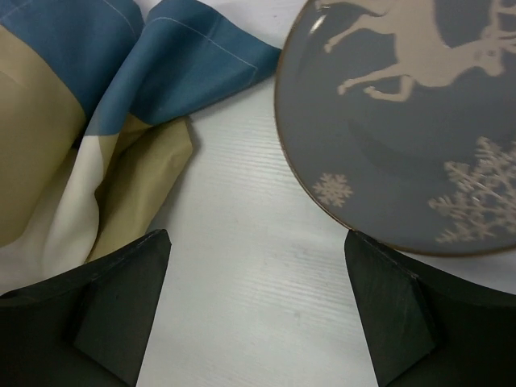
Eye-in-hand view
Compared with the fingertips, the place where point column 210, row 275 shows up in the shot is lower.
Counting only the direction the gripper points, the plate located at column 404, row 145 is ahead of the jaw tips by 81 mm.
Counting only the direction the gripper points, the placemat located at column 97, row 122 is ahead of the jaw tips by 119 mm.
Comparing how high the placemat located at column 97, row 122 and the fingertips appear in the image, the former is higher.
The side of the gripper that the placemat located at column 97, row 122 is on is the left.
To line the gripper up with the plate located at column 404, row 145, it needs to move 99 mm to the right.
